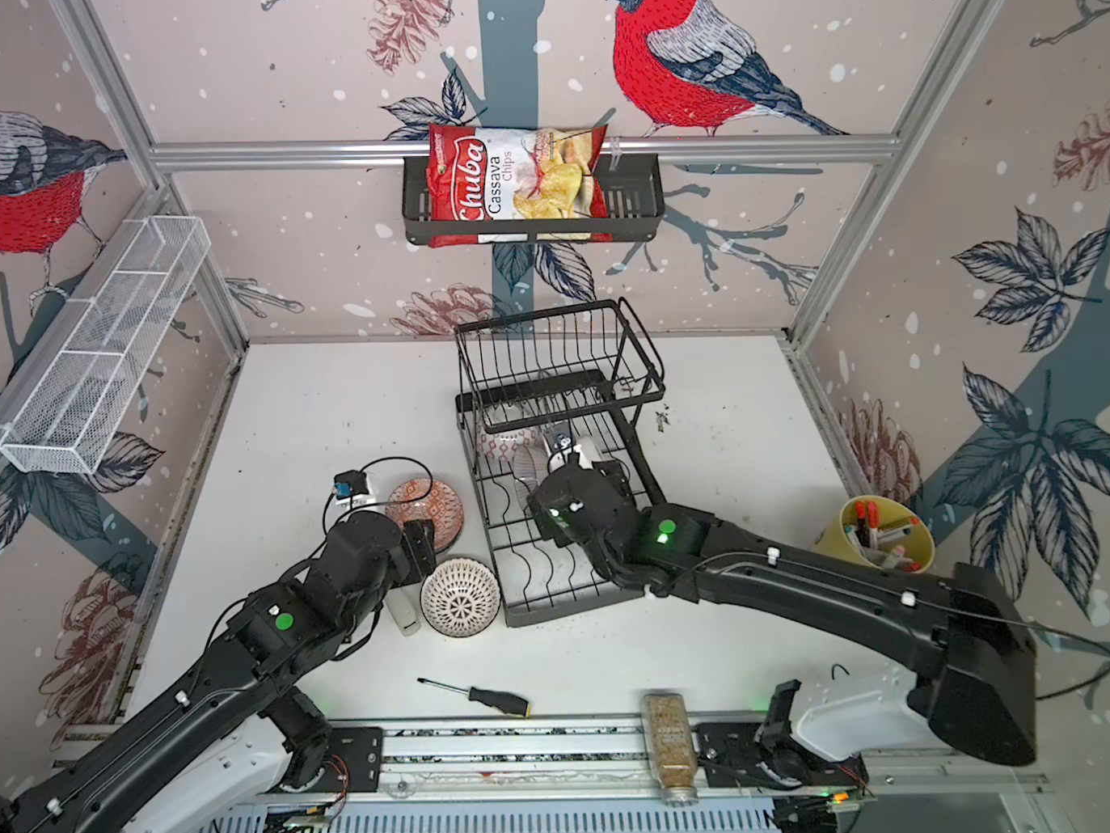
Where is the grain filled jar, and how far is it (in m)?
(667, 723), 0.731 m
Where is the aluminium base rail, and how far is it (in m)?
(575, 778), 0.737 m
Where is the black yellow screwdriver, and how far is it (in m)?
(512, 704), 0.776 m
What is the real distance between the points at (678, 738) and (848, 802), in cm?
21.3
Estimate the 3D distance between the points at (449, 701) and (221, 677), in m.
0.39
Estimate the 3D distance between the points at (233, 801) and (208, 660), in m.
0.19
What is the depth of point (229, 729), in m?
0.50
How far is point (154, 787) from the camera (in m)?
0.45
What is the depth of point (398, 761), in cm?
75.8
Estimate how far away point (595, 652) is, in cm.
83.6
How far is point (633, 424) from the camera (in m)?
0.96
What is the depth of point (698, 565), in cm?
51.3
